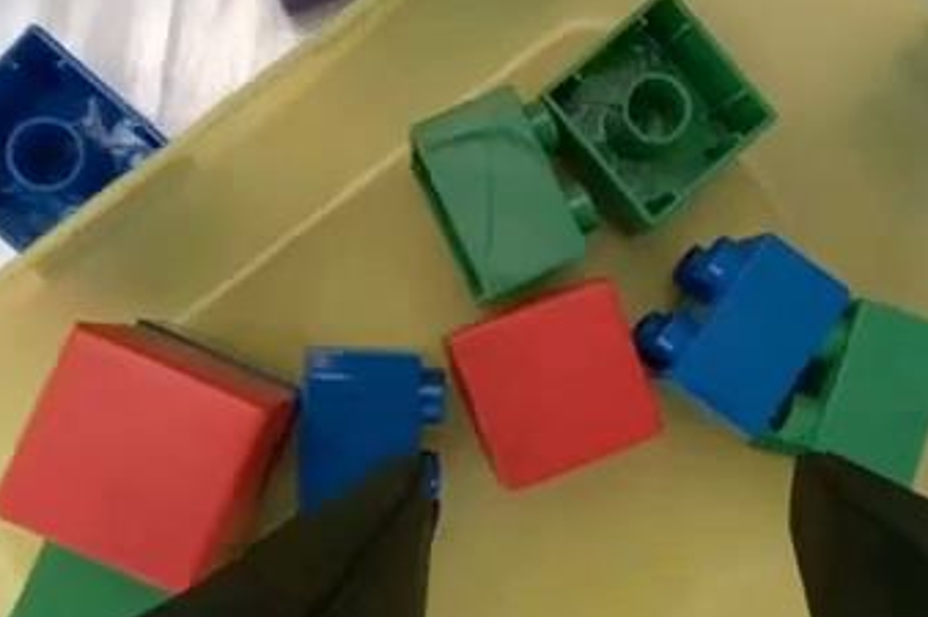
Q: What's the range from the camera to the long green block @ (x=860, y=415)?
A: 7.4 cm
B: 15.6 cm
A: B
Q: Looking at the picture, what's the actual width of the red block @ (x=547, y=371)?
A: 2.9 cm
B: 12.4 cm
C: 25.6 cm
D: 6.0 cm
A: A
